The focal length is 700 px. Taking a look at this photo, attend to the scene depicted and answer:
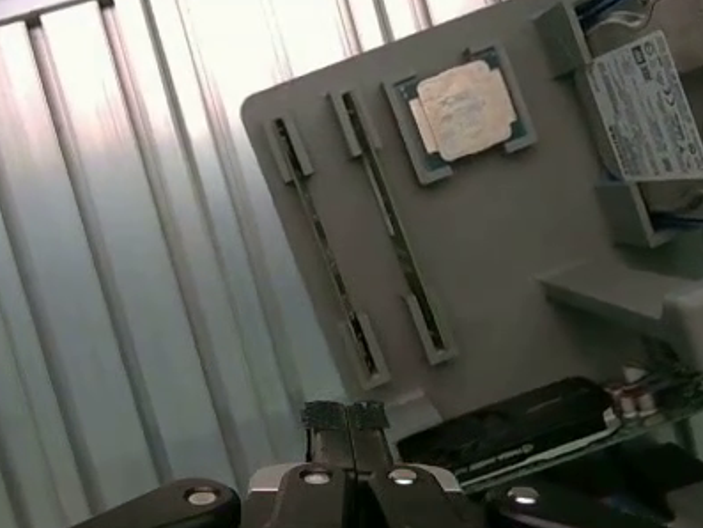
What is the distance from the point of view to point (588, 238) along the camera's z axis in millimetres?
373

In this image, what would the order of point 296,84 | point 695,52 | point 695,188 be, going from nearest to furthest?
point 695,52 < point 695,188 < point 296,84

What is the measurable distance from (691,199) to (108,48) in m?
0.290

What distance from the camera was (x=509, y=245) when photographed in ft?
1.214

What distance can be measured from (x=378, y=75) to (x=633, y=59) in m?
0.122

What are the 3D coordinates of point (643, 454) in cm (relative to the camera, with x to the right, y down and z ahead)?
(15.3, 10.0, 38.3)

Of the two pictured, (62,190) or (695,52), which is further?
(62,190)

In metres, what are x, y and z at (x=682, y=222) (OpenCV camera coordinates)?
(0.153, -0.020, 0.329)

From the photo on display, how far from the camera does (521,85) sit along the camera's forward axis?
363mm

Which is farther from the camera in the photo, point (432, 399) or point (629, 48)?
point (432, 399)

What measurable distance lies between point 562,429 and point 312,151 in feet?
0.578

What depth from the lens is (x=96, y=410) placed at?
0.369 metres

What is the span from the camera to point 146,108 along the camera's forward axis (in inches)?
14.06

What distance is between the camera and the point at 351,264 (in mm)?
364

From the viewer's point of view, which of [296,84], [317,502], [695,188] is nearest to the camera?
[317,502]

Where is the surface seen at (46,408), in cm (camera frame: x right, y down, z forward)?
(-16.2, 7.7, 36.7)

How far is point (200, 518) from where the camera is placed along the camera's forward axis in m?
0.101

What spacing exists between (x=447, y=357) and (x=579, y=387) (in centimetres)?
6.2

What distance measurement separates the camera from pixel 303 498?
0.105 m

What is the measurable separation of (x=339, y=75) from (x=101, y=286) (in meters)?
0.167

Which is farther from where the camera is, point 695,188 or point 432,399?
point 432,399

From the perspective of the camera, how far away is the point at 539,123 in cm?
36.5

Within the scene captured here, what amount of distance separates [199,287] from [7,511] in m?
0.158
